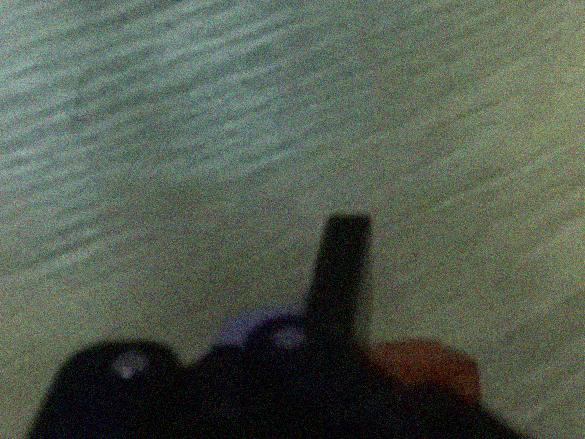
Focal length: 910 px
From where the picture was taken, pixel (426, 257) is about 22 centimetres away.
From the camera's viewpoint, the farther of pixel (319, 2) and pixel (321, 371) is pixel (319, 2).
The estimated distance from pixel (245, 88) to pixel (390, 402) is 13 centimetres.
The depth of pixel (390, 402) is 10 centimetres.
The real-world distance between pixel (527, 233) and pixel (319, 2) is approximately 8 centimetres.
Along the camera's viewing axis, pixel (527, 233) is 22 centimetres out.
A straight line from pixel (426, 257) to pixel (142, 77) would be 8 centimetres long.
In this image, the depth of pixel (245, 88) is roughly 22 centimetres.
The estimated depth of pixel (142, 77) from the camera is 21 centimetres.
